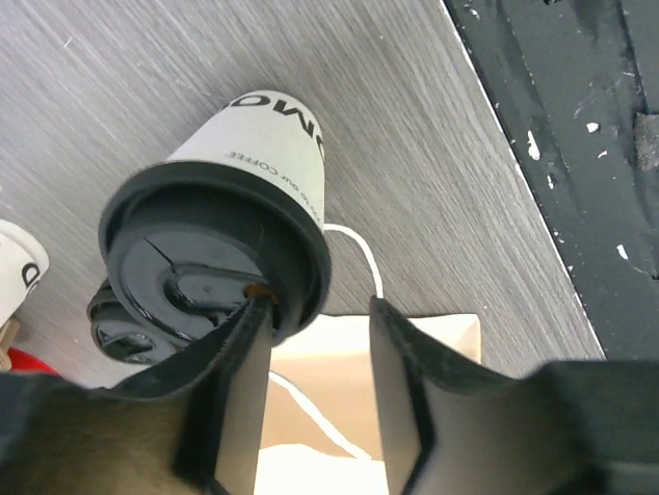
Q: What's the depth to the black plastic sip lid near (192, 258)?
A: Around 13.8 centimetres.
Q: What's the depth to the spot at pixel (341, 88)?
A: Around 21.6 centimetres.
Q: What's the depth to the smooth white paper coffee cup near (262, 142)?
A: Around 15.6 centimetres.
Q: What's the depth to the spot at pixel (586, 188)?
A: Around 22.7 centimetres.
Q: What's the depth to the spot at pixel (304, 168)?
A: Around 16.4 centimetres.
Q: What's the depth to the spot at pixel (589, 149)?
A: Around 21.3 centimetres.
